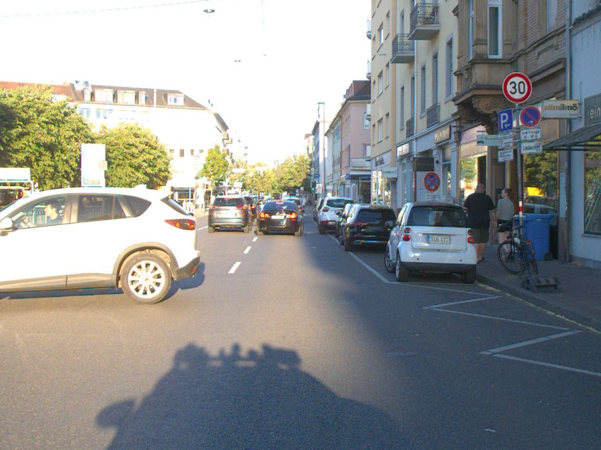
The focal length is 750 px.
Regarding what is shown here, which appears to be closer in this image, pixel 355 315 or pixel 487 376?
pixel 487 376

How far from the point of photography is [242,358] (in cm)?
751

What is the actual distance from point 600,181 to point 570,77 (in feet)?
8.29

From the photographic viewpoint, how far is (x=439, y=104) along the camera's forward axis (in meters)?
32.0

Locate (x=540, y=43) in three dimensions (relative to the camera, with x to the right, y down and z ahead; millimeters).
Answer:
(6127, -4415, 18895)

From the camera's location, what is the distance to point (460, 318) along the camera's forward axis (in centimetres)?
1041

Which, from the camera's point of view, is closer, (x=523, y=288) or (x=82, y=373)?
(x=82, y=373)

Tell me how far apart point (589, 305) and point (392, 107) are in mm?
36608

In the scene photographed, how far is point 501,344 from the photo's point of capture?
8476 mm

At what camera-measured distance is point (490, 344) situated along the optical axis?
8.54 metres

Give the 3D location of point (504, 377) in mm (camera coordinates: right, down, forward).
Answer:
(1853, 1318, 6806)

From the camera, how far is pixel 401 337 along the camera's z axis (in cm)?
880

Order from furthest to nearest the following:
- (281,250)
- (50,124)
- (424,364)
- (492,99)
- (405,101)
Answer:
(50,124)
(405,101)
(281,250)
(492,99)
(424,364)

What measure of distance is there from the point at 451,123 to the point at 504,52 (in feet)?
26.5

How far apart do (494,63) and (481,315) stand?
1272cm

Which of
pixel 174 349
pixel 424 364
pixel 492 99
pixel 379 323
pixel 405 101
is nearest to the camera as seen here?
pixel 424 364

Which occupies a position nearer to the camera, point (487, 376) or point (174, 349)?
point (487, 376)

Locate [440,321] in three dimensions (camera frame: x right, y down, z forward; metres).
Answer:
(1.88, 1.24, 10.04)

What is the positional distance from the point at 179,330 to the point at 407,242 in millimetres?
6872

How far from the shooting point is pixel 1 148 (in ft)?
135

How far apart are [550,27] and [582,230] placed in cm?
559

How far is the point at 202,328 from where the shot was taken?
9144 mm

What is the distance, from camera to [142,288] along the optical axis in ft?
36.4
